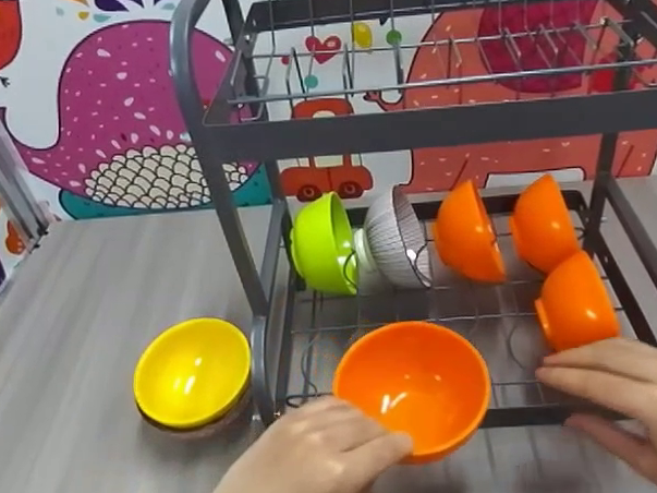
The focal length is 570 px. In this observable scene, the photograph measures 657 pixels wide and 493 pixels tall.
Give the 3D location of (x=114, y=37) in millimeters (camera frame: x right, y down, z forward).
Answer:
(-273, -267, 718)

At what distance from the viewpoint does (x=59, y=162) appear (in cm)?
85.4

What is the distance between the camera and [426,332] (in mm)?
452

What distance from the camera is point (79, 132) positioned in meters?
0.81

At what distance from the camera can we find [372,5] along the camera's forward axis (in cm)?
67.1

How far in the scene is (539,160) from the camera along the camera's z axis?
804mm

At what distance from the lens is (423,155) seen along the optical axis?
811mm

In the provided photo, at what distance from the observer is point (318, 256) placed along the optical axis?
572 millimetres

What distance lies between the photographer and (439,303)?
661mm

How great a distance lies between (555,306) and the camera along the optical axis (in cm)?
49.2
